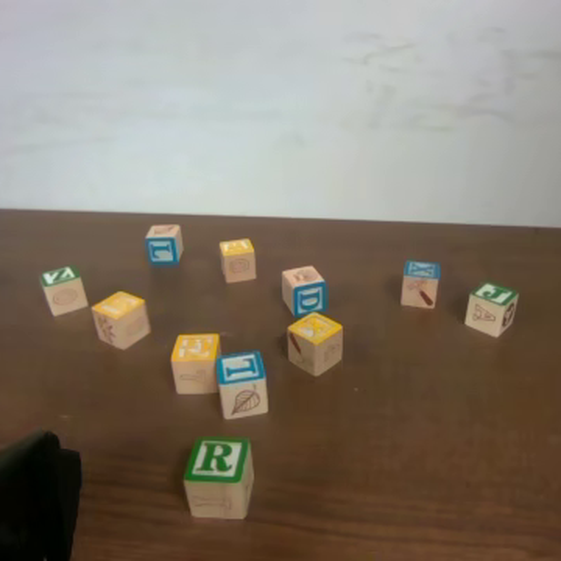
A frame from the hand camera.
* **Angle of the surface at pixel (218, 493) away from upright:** 1°
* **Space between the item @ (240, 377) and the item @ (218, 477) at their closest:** 5 cm
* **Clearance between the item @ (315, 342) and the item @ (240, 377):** 4 cm
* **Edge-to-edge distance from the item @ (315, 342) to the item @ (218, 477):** 10 cm
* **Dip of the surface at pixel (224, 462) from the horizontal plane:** 1°
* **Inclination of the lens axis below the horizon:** 30°
